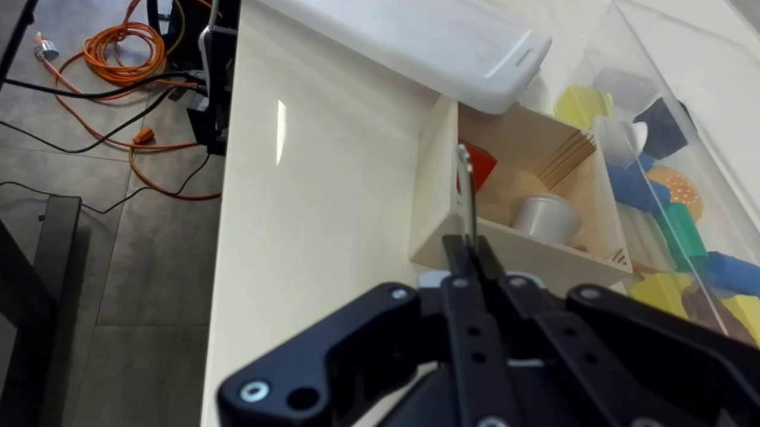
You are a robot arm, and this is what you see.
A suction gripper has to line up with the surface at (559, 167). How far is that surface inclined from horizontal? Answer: 90°
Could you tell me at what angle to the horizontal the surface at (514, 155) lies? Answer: 89°
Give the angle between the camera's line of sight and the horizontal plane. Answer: 51°
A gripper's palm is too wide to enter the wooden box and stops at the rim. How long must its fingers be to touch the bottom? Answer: 2.4 inches
